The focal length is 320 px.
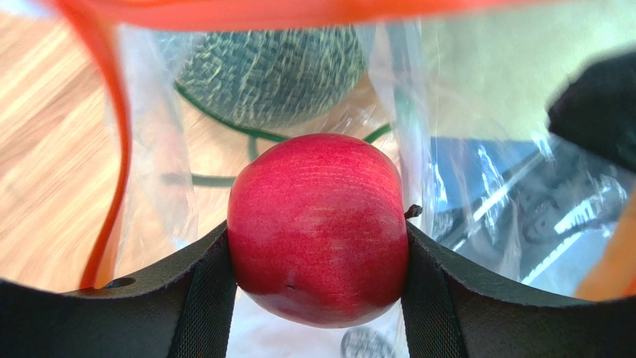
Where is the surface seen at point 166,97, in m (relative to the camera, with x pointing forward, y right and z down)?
(0.235, -0.114, -0.062)

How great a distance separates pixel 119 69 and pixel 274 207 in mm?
190

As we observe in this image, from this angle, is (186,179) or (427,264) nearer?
(427,264)

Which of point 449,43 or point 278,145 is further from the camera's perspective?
point 449,43

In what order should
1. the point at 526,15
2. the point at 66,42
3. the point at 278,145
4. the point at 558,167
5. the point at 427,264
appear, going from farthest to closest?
1. the point at 558,167
2. the point at 66,42
3. the point at 526,15
4. the point at 278,145
5. the point at 427,264

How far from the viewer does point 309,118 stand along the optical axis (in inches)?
9.22

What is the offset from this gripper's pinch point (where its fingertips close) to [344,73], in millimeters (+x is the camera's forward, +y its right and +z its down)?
(71, 16, -93)

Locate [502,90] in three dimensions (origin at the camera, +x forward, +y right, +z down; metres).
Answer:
(0.219, 0.123, -0.063)

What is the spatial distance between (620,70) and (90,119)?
277 millimetres

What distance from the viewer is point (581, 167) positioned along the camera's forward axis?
0.329 meters

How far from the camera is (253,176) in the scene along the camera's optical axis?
118mm

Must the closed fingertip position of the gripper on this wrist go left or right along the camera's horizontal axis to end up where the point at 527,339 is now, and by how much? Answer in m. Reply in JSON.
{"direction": "right", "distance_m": 0.036}

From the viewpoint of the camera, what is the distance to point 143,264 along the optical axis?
263mm

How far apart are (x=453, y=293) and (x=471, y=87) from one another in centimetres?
19.1

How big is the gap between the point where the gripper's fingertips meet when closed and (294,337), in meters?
0.218

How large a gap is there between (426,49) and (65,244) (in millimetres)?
315

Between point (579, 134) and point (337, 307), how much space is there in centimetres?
8.3

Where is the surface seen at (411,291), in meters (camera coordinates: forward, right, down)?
(0.121, 0.033, 0.041)

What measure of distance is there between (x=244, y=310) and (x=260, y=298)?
19.8 cm

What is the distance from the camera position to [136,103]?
0.231 m

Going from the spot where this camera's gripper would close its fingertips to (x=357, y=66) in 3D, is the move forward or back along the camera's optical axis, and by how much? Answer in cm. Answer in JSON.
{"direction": "forward", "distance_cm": 6.9}

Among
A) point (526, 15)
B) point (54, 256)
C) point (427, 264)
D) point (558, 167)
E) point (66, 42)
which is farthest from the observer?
point (558, 167)

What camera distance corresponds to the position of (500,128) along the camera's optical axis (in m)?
0.232

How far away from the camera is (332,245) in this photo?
0.106m

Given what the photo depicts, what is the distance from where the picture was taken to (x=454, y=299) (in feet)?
0.274

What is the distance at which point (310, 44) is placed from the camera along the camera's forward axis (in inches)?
8.17

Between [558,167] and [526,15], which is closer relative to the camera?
[526,15]
